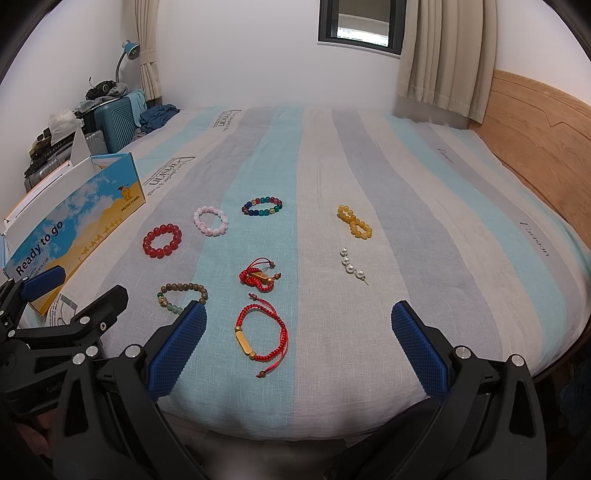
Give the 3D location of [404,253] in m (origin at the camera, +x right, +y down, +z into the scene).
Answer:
(0.166, 0.020, 0.341)

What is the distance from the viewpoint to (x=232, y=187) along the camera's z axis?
47.4cm

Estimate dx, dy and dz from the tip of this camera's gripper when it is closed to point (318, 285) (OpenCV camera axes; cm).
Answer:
(2.1, 2.1, 16.1)

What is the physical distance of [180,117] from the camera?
3.283 feet

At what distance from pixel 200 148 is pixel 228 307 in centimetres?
65.7

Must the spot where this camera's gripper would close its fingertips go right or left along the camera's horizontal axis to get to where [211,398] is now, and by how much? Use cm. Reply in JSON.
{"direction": "left", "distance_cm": 9.2}

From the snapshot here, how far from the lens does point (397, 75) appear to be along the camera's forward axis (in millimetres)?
977

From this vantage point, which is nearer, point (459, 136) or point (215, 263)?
point (215, 263)

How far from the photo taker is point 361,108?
3.743 feet

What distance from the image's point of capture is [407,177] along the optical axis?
1.907 ft

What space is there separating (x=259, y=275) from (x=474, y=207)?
571mm

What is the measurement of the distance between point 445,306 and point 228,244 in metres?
0.33

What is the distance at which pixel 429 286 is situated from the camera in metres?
0.29

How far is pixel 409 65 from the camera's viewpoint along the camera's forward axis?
82.9 centimetres

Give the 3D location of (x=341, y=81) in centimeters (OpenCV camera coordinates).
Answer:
(22.6, -89.7, 103.7)

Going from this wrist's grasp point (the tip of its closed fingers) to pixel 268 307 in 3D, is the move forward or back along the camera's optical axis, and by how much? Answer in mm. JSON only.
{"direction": "forward", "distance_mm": 134}

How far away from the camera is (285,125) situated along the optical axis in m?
0.90

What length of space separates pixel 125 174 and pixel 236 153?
370mm

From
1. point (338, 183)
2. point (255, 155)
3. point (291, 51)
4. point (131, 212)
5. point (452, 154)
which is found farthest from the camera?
point (291, 51)

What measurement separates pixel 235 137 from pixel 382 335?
82.0 cm

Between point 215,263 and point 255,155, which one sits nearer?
point 215,263

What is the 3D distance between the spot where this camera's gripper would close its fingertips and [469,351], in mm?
93

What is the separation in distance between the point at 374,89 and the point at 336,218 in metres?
1.12

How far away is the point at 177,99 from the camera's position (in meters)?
1.06

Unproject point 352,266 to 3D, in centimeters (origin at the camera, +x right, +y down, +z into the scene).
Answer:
(7.2, 3.5, 31.3)

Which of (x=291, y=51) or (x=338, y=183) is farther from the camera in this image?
(x=291, y=51)

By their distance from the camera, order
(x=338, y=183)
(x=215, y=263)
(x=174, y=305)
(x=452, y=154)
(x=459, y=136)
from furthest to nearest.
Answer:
(x=459, y=136), (x=452, y=154), (x=338, y=183), (x=215, y=263), (x=174, y=305)
